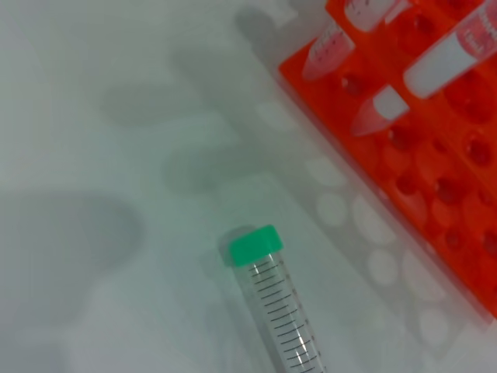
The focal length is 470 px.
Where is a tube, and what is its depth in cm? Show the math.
Pixel: (273, 315)
Endpoints: (252, 314), (298, 298)
Size in the image = √((298 - 252)² + (314 - 298)²) = 49 px
Physical size ≈ 2.1 cm
Distance from the camera = focal length · physical size / size in the image = 470 · 2.1 / 49 = 20.1 cm
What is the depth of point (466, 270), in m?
0.231
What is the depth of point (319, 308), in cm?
20.5
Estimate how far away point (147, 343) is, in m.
0.176
